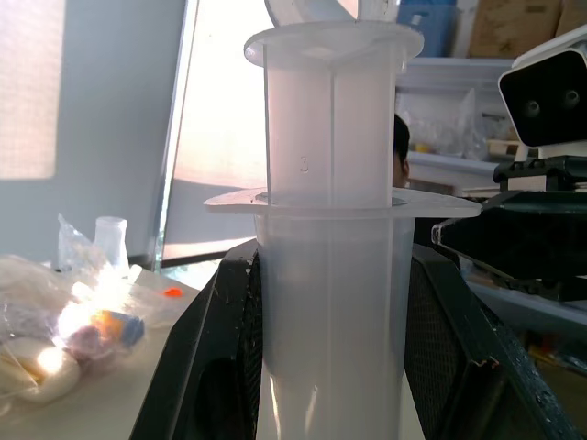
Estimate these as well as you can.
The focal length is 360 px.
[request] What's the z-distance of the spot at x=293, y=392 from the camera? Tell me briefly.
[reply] Estimated at 86 millimetres.
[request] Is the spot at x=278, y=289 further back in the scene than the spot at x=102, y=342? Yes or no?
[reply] No
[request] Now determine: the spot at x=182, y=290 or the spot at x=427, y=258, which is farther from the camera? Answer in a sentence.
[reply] The spot at x=182, y=290 is deeper.
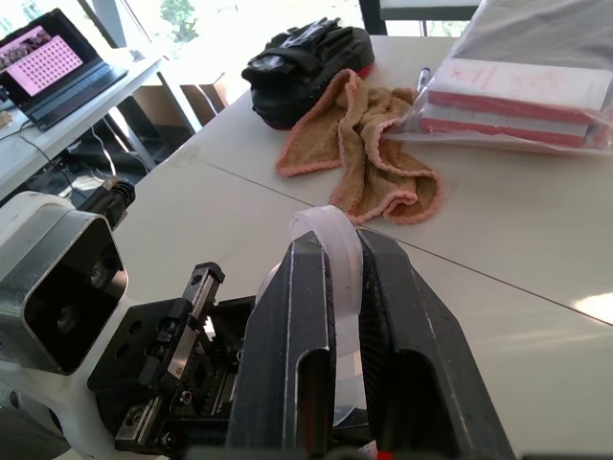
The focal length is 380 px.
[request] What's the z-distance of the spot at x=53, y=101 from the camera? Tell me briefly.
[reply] Estimated at 1251 millimetres.
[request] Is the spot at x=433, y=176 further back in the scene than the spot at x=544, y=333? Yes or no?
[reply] Yes
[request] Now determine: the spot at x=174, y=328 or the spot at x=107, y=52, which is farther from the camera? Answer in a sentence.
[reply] The spot at x=107, y=52 is deeper.
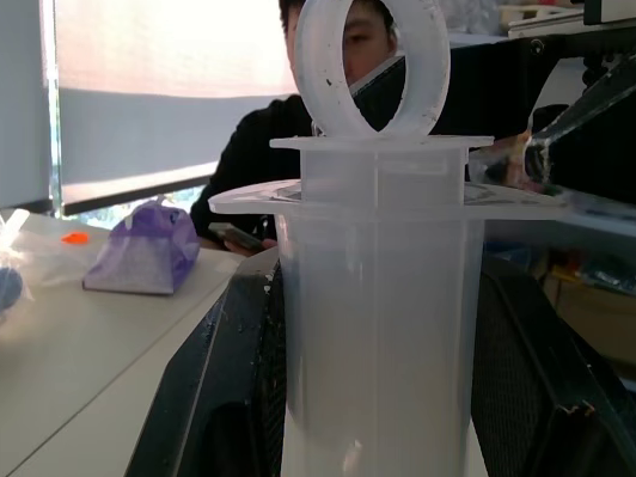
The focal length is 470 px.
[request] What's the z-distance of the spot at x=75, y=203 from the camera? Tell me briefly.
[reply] Estimated at 1065 millimetres.
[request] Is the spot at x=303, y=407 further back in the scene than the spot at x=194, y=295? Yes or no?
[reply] No
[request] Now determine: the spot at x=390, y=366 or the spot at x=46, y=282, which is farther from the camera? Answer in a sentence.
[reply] The spot at x=46, y=282 is deeper.
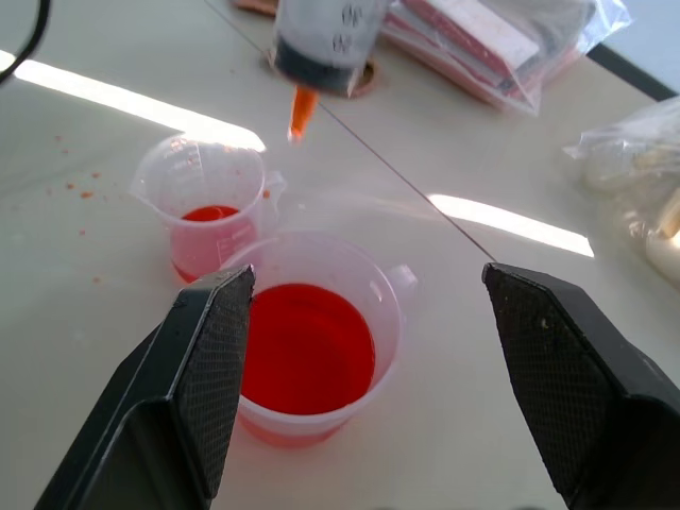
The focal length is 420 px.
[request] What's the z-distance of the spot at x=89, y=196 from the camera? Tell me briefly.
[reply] Estimated at 332 millimetres.
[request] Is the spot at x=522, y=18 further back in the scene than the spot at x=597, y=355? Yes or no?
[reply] Yes
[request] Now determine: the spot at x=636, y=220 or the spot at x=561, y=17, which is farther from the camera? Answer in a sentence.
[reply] The spot at x=561, y=17 is deeper.
